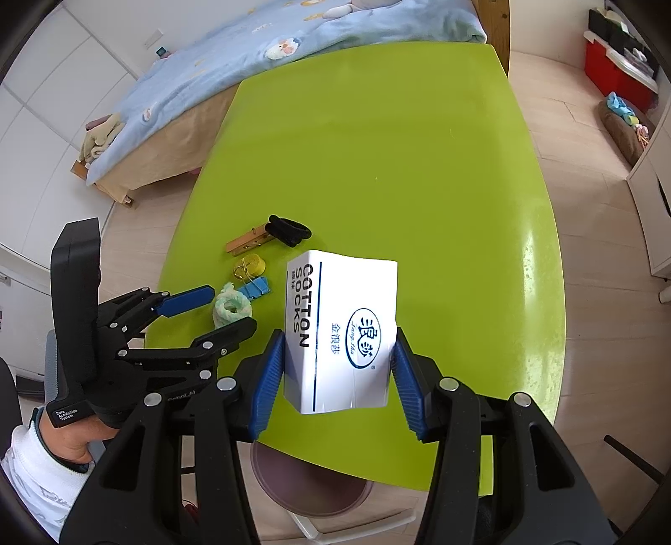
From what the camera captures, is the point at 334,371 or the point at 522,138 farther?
the point at 522,138

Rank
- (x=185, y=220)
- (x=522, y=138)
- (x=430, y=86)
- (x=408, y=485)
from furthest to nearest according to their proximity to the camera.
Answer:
(x=185, y=220) → (x=430, y=86) → (x=522, y=138) → (x=408, y=485)

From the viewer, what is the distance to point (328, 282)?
0.10m

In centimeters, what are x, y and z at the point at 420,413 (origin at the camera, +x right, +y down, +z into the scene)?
(2.6, 4.4, 6.9)

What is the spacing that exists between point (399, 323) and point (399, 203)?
0.10 meters

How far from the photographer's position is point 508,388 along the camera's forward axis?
0.456ft

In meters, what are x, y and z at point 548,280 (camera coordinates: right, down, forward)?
(0.170, 0.007, 0.154)

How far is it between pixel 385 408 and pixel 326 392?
9.4cm

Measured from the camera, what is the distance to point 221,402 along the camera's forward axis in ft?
0.22

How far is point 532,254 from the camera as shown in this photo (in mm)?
163

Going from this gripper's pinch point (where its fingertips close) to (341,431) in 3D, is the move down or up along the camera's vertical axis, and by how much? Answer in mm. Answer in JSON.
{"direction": "down", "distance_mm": 82}

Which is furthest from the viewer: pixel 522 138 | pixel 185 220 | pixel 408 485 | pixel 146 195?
pixel 146 195

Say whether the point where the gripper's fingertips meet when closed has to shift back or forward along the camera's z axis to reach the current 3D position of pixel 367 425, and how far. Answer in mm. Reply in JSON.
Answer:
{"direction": "forward", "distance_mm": 33}

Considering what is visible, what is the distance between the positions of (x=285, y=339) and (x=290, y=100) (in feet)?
1.19

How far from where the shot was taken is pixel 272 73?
0.39 meters

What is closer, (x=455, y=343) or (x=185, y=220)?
(x=455, y=343)

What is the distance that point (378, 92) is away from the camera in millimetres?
271

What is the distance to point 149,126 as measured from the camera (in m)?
0.58

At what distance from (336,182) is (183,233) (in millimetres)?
215

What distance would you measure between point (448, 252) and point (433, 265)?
17 millimetres

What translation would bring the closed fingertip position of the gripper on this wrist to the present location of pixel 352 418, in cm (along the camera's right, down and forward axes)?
(1.1, 7.0, 3.8)

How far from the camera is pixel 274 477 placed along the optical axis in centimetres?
34.7

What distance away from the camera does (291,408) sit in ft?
0.60

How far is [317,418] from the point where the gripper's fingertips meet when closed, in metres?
0.09

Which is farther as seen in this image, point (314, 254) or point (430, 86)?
point (430, 86)

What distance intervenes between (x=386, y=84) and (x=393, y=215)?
8.33 inches

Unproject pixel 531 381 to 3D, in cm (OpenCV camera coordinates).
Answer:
(14.3, 8.0, 13.5)
